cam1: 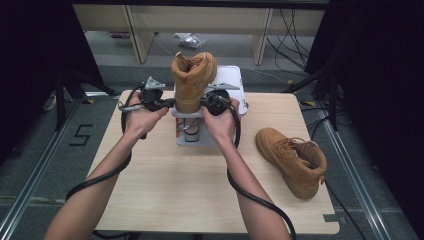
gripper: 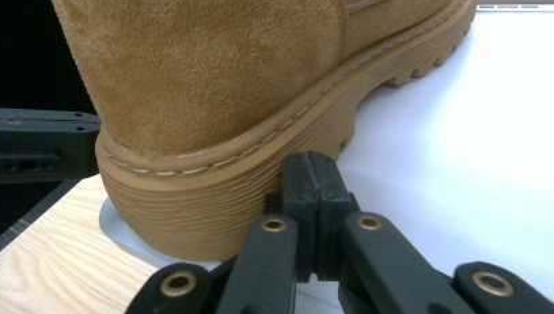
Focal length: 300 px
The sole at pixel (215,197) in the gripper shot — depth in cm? approx. 10.9 centimeters
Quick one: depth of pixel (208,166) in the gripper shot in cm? approx. 10.6 centimeters
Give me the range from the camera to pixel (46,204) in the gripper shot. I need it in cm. approx. 117.6 centimeters
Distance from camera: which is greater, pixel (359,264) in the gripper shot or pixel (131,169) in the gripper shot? pixel (131,169) in the gripper shot
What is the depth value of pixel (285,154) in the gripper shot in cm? approx. 10.0 centimeters
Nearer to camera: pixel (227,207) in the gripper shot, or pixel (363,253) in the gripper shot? pixel (363,253) in the gripper shot
